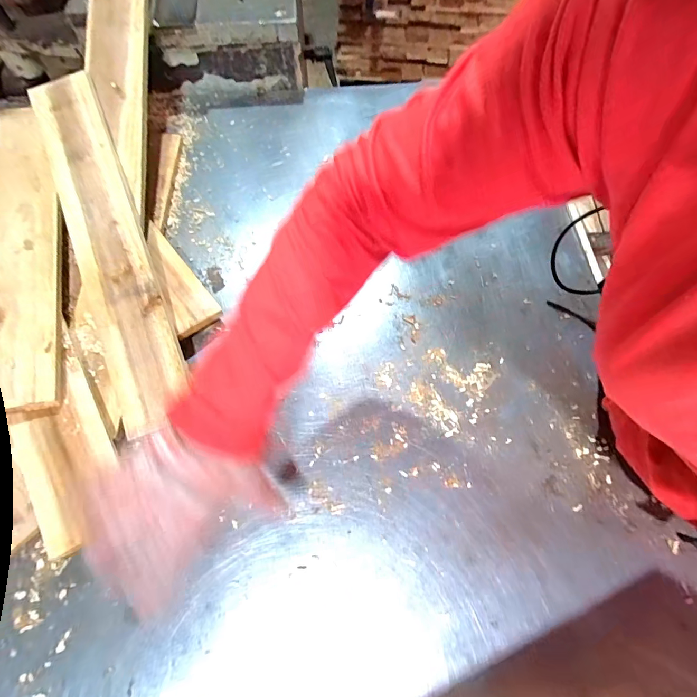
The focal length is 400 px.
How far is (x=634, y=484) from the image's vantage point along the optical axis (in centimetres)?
43.3

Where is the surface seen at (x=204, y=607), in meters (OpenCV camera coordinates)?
(-0.139, 0.249, 0.383)

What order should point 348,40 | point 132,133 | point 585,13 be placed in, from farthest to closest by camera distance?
point 348,40 > point 132,133 > point 585,13

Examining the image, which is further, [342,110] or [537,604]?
[342,110]

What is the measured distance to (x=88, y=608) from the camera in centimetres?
38.2

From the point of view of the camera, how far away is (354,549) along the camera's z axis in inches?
16.12

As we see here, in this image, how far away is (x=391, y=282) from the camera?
20.87 inches

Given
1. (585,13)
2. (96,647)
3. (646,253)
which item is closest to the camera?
(585,13)

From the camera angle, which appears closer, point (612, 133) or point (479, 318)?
point (612, 133)

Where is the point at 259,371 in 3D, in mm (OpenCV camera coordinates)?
(-65, 17, 291)

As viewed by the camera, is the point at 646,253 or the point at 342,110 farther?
the point at 342,110

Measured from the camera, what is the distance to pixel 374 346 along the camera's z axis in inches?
19.63

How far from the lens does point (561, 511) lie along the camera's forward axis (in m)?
0.424

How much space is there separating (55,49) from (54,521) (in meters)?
0.733

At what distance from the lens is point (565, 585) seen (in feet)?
1.296

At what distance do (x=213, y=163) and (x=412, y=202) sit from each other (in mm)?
496

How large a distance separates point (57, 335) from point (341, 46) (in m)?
1.570

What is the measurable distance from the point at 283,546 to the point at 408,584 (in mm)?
131

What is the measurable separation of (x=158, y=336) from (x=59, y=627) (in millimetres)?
291

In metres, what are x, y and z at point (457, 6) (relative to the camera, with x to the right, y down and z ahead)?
(0.373, -1.175, 1.371)

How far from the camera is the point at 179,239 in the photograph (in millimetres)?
568

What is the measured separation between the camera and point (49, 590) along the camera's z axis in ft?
1.269

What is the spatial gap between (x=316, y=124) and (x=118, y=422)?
1.825ft
